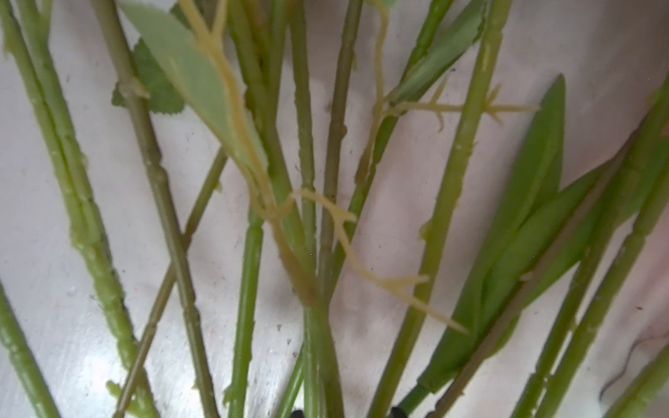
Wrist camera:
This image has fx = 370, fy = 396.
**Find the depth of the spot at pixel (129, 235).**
129mm.

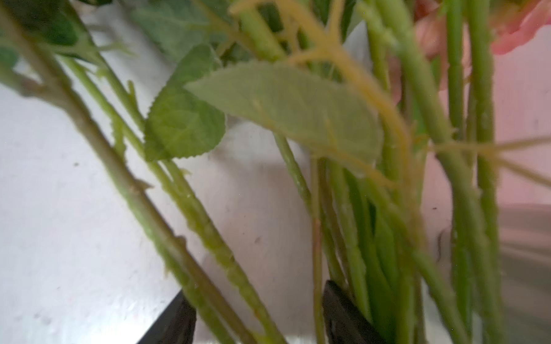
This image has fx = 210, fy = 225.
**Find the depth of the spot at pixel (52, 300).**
85mm.

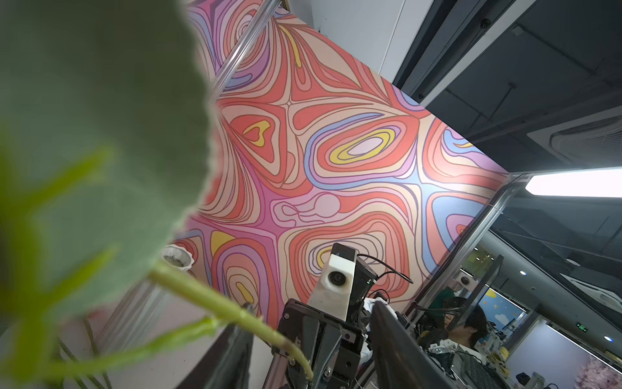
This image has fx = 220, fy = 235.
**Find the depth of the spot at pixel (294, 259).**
790mm.

